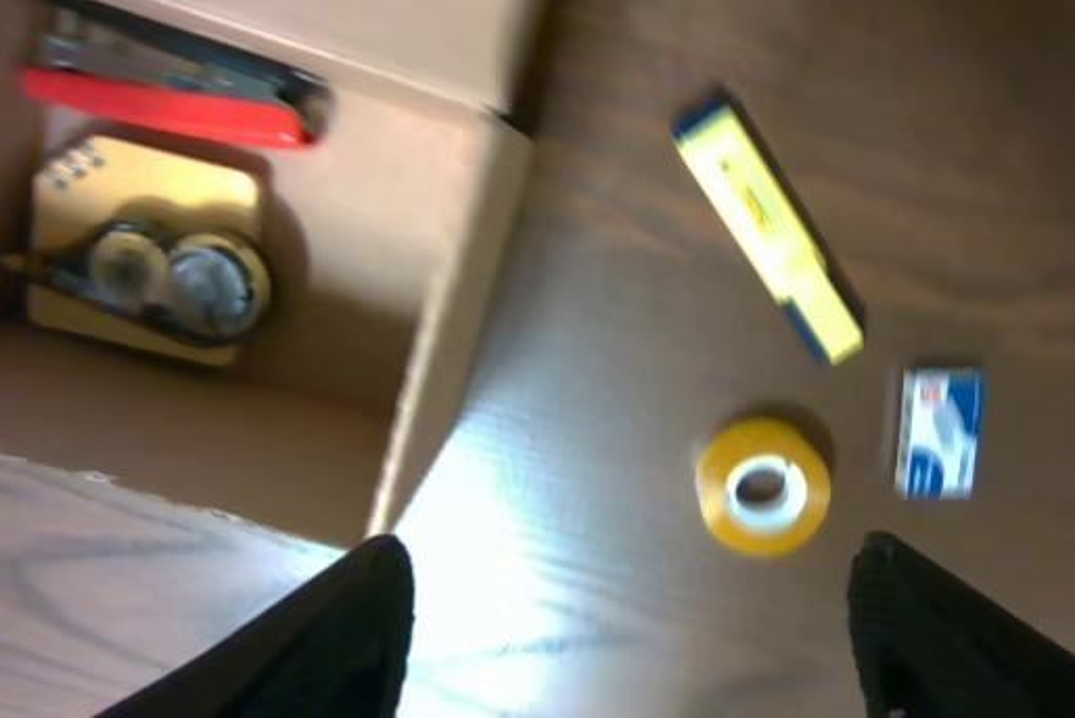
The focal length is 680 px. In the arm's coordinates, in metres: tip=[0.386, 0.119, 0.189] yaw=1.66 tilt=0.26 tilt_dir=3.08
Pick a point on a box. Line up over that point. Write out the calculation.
Box: pixel (287, 442)
Spot straight below the gripper: (607, 340)
Error right in the picture ≈ -0.118 m
Error up in the picture ≈ -0.032 m
Picture right, in the arm's axes = (cos(yaw), sin(yaw)) = (cos(1.66), sin(1.66)) = (-0.089, 0.996)
Picture up, in the arm's axes = (-sin(yaw), cos(yaw)) = (-0.996, -0.089)
Move = error right * picture right + error up * picture up = -0.118 * (-0.089, 0.996) + (-0.032) * (-0.996, -0.089) = (0.042, -0.115) m
Goal = tip + move = (0.386, 0.119) + (0.042, -0.115) = (0.428, 0.004) m
Distance to move = sqrt(0.042^2 + (-0.115)^2) = 0.122 m
Lined up to begin with (within 0.02 m)? 0.122 >= 0.02, so no
